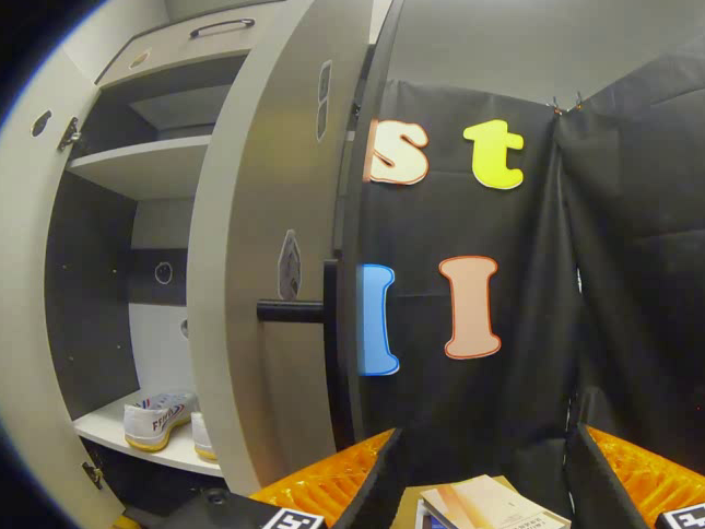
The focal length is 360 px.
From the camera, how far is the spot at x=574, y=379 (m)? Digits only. 0.81
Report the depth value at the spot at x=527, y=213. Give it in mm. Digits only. 949
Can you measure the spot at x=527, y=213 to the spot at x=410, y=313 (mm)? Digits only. 498
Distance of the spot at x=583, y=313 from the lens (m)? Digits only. 0.82
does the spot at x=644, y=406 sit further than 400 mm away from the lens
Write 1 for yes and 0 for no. 1
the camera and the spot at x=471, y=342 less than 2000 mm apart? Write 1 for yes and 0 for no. 1
